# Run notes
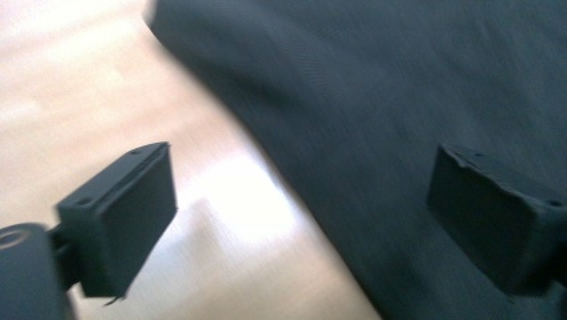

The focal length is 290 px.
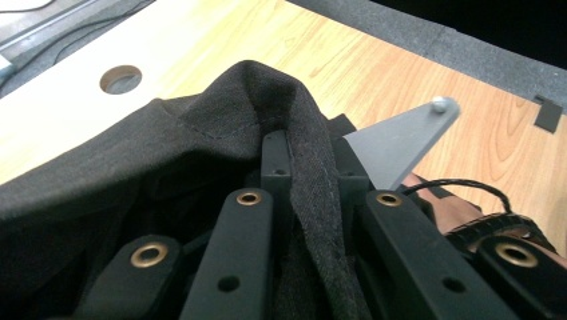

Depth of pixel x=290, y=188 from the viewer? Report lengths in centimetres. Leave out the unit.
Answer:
8.5
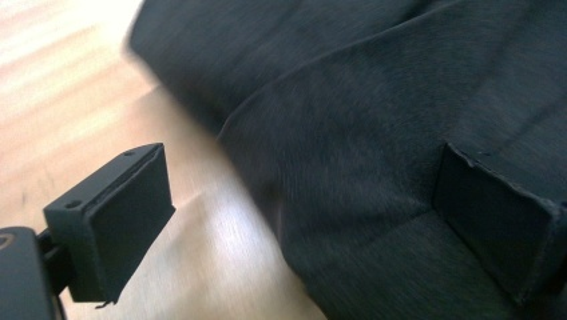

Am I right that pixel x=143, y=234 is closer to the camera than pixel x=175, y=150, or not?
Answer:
Yes.
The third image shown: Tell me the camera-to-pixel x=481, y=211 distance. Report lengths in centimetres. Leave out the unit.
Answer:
7.6
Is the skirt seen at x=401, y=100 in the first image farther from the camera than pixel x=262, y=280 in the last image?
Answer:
Yes.
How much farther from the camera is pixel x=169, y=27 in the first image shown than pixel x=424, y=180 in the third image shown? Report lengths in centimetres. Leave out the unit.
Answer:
6.2
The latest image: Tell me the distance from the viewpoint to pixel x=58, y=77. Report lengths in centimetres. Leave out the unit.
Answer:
14.1
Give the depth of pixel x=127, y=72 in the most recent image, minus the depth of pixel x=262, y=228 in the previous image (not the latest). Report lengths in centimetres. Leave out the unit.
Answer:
7.7
